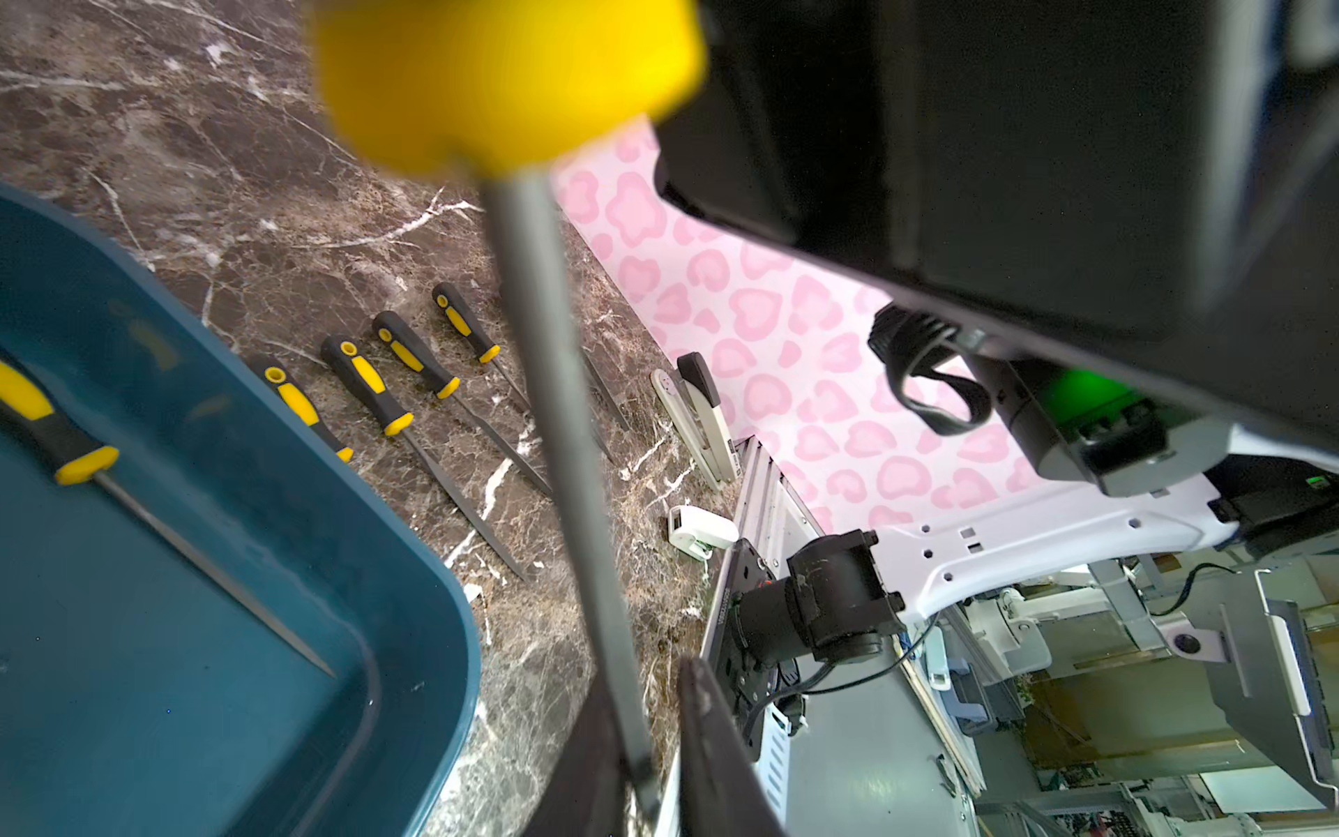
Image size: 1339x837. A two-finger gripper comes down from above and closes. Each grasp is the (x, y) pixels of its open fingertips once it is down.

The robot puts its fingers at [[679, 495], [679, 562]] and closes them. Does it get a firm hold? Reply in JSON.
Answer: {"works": true}

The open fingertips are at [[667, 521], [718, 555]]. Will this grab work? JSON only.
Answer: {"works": false, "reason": "blocked"}

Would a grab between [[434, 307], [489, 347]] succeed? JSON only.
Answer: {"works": false, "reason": "too_narrow"}

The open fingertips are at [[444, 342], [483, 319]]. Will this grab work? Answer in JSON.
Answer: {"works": true}

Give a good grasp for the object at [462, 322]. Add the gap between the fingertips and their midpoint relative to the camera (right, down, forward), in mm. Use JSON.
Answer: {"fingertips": [[445, 353], [481, 309]], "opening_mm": 63, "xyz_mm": [-144, -62, 356]}

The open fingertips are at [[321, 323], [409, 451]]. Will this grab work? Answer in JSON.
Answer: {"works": true}

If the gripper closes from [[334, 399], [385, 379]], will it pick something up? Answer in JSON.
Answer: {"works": true}

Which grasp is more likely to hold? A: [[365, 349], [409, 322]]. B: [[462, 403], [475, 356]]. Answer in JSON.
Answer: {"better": "A", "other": "misses"}

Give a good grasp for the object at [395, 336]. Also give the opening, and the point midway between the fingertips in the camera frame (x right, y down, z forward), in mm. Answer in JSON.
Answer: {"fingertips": [[383, 379], [439, 344]], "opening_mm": 54, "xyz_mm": [-159, -35, 308]}

